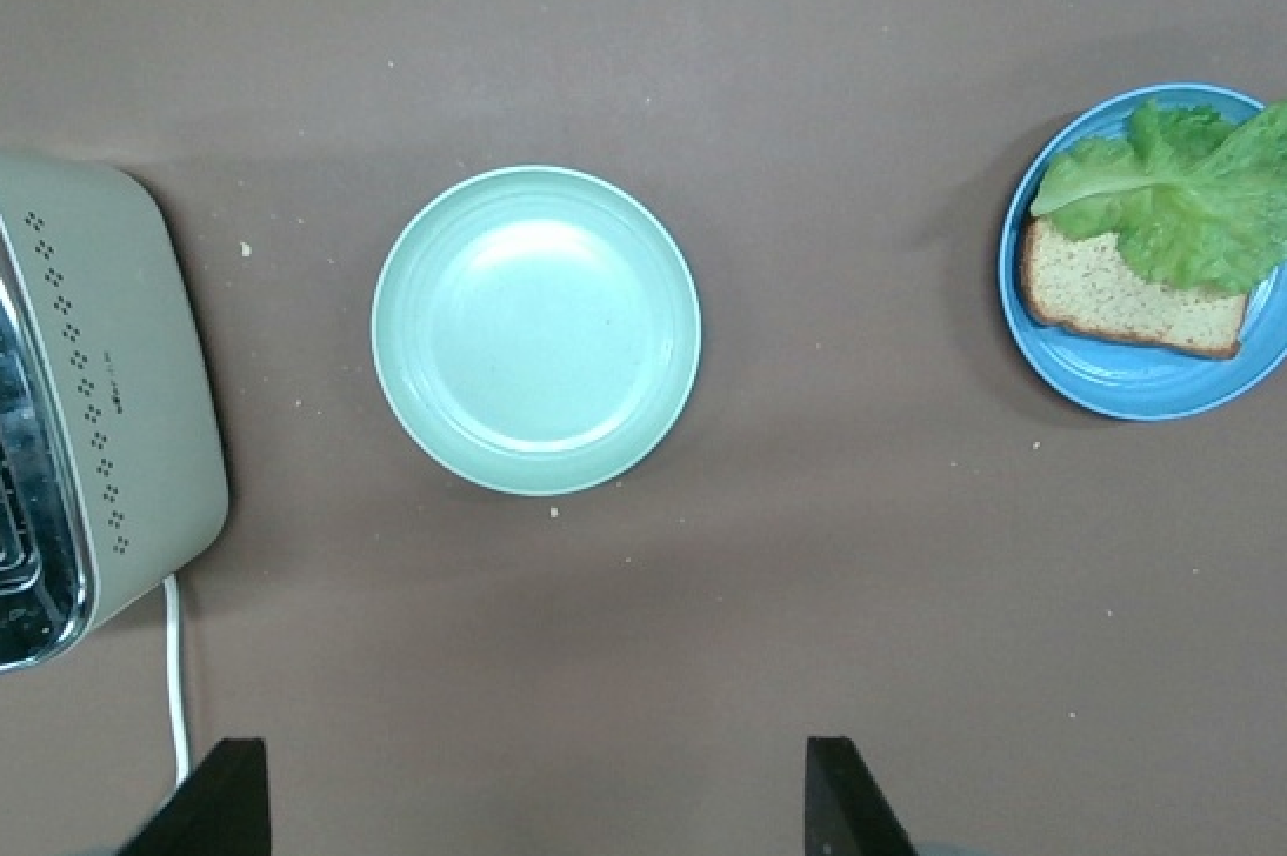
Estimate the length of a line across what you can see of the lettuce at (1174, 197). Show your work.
Real size: about 10.2 cm
Edges: (1173, 284), (1176, 108)
Size in pixels = sqrt((1176 - 1173)^2 + (284 - 108)^2) = 176 px
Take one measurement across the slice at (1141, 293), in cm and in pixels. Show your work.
Real size: about 14.0 cm
Edges: (1020, 267), (1244, 315)
Size in pixels = sqrt((1244 - 1020)^2 + (315 - 267)^2) = 229 px
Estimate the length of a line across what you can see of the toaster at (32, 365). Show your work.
Real size: about 24.6 cm
Edges: (32, 154), (32, 664)
Size in pixels = 664 - 154 = 510 px
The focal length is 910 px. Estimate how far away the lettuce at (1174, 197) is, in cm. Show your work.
Depth = focal length * real size / size in pixels = 910 * 10.2 / 176 = 52.7 cm
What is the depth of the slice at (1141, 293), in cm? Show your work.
Depth = focal length * real size / size in pixels = 910 * 14.0 / 229 = 55.6 cm
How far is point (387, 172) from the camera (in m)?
0.554
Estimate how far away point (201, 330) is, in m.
0.570
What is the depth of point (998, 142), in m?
0.550
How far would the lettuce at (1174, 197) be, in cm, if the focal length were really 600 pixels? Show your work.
Depth = focal length * real size / size in pixels = 600 * 10.2 / 176 = 34.8 cm
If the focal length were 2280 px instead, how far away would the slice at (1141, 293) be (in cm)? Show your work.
Depth = focal length * real size / size in pixels = 2280 * 14.0 / 229 = 139.4 cm
